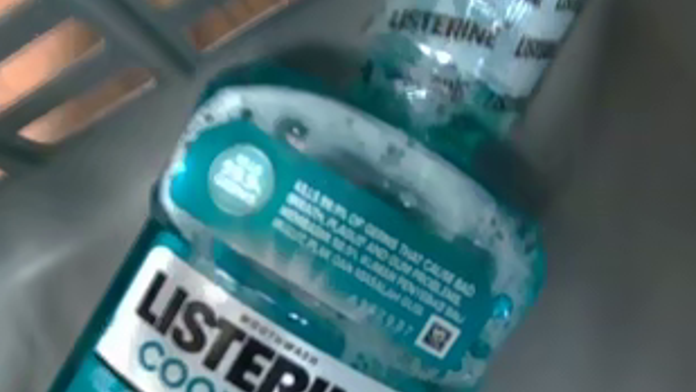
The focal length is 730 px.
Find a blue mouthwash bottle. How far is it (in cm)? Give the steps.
Pixel: (327, 280)
Endpoints: (169, 170), (485, 371)
Apparent span = sqrt((485 - 169)^2 + (371 - 170)^2) = 375 px
Actual span ≈ 6.6 cm
Distance = focal length * actual span / apparent span = 730 * 6.6 / 375 = 12.8 cm
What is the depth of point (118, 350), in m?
0.135
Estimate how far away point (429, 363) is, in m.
0.126
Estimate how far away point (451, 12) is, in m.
0.125
